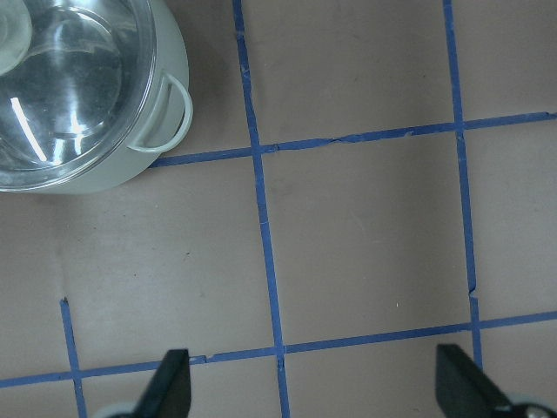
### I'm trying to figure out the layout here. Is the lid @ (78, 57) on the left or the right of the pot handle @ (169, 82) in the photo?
left

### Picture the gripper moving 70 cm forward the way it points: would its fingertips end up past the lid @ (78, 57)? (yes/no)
Yes.

